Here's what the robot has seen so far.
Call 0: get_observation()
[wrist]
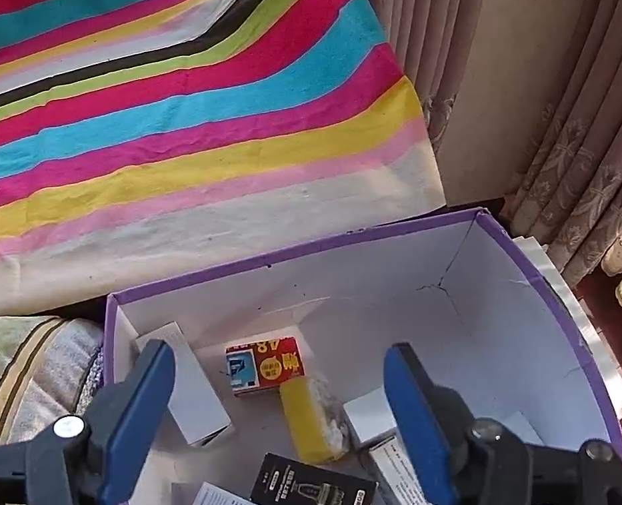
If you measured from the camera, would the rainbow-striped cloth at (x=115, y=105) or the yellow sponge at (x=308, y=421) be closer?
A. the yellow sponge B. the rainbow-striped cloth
A. the yellow sponge

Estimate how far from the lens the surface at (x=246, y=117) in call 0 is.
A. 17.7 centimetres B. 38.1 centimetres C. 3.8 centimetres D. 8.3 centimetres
B. 38.1 centimetres

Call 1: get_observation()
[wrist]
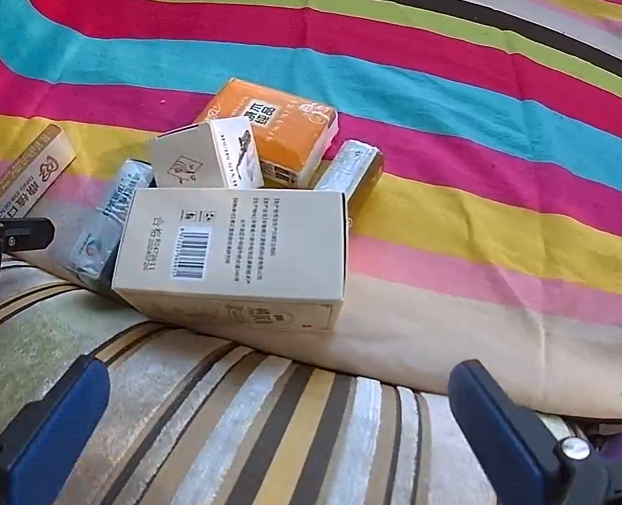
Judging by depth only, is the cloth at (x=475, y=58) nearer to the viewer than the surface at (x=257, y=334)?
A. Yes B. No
B. No

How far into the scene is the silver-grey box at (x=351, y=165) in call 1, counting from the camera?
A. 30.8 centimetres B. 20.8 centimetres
B. 20.8 centimetres

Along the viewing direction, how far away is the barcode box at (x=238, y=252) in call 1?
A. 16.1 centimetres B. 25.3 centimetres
A. 16.1 centimetres

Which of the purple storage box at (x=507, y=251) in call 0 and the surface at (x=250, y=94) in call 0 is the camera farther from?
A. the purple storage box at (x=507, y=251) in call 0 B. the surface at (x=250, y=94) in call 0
B. the surface at (x=250, y=94) in call 0

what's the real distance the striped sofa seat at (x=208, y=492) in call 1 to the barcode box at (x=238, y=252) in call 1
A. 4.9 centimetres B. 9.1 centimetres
B. 9.1 centimetres

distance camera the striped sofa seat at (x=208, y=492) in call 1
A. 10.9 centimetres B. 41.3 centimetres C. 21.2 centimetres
A. 10.9 centimetres

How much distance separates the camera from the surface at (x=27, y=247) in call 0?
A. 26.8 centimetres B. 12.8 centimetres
A. 26.8 centimetres

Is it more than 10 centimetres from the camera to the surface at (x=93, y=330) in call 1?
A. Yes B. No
A. Yes

